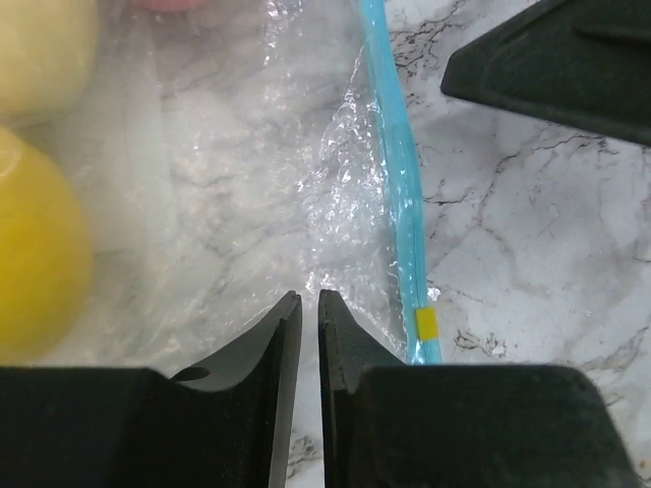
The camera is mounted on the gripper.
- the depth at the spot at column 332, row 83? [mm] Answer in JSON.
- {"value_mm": 183}
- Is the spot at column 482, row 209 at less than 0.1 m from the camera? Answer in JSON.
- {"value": false}
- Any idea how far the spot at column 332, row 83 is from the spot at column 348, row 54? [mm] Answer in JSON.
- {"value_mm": 17}
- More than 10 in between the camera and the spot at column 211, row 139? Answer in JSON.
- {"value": false}
